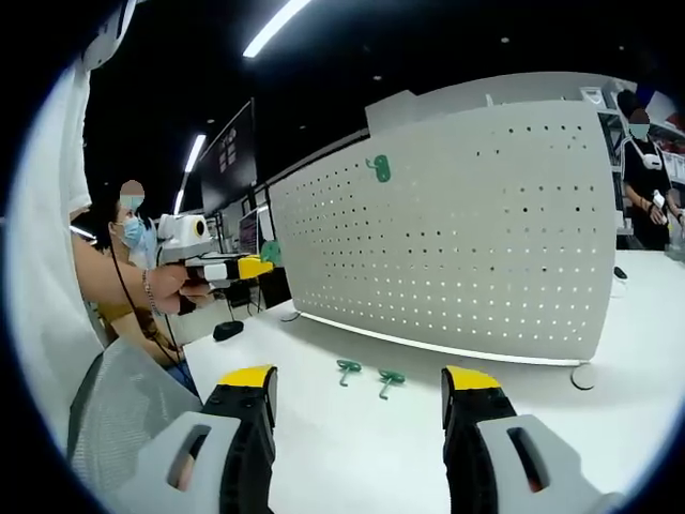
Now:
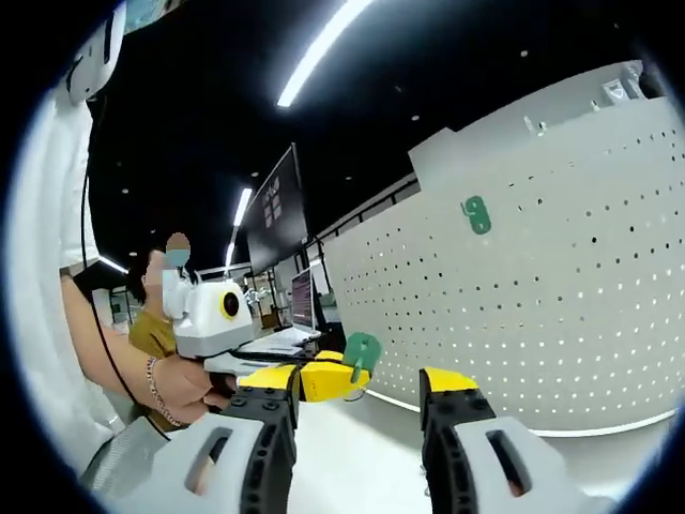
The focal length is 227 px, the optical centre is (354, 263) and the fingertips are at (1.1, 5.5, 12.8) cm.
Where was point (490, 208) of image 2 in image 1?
[392, 165]
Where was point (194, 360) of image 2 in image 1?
[177, 263]
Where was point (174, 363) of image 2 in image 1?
[164, 268]
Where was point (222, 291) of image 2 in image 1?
[195, 220]
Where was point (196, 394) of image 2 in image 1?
[176, 286]
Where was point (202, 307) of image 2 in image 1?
[185, 229]
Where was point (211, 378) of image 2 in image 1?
[188, 273]
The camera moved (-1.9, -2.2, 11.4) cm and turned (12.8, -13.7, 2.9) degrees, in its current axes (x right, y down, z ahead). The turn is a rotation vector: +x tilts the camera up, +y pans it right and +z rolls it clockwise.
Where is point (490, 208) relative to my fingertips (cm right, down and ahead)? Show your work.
Match in image 1: (392, 165)
Lens distortion: too large to triangulate
Depth ~ 21.8 cm
Right of the camera ~ 15.3 cm
Down from the camera ~ -6.2 cm
Offset = (right, down, depth) - fingertips = (15.3, -6.2, 21.8) - (1.1, 5.5, 12.8) = (14.2, -11.7, 9.0) cm
Between the fingers? no
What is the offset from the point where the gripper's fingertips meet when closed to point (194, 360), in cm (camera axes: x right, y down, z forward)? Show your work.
Match in image 1: (177, 263)
Lens distortion: too large to triangulate
Depth ~ 14.9 cm
Right of the camera ~ -14.2 cm
Down from the camera ~ 8.5 cm
Offset = (right, down, depth) - fingertips = (-14.2, 8.5, 14.9) - (1.1, 5.5, 12.8) = (-15.3, 3.0, 2.1) cm
Between the fingers? no
